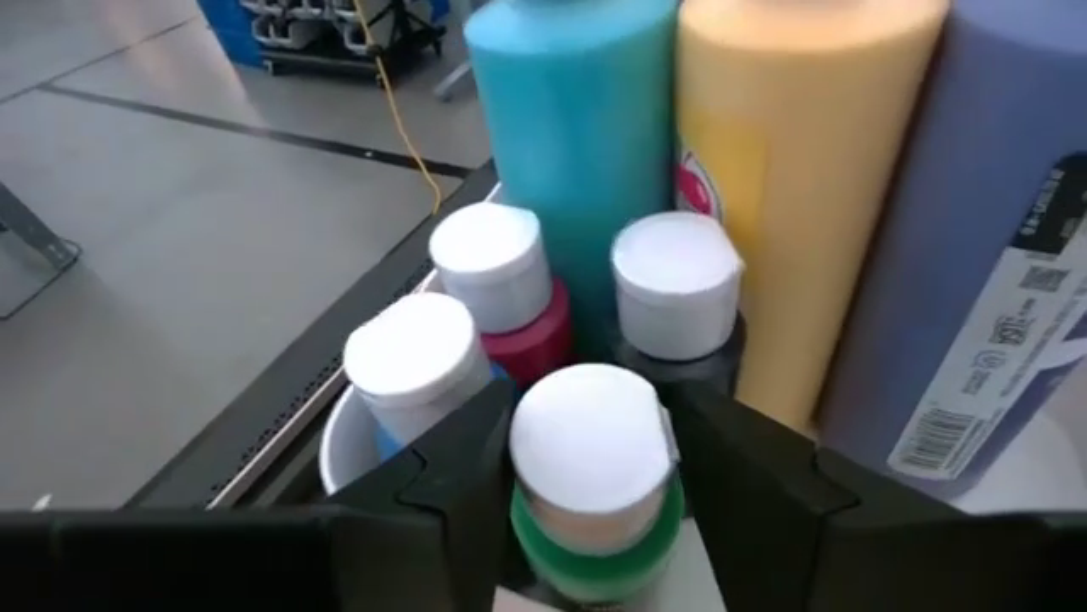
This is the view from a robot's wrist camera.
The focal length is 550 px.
Is the white cap @ (x=413, y=347) less broad than 4.7 cm? True or false? true
Tell me the move, in the camera's own directions (left/right, up/down, forward/back), that brings the white cap @ (x=413, y=347) to where the tall yellow bottle @ (x=802, y=68) is. right by 7.1 cm, then up by 5.0 cm, then back by 0.5 cm
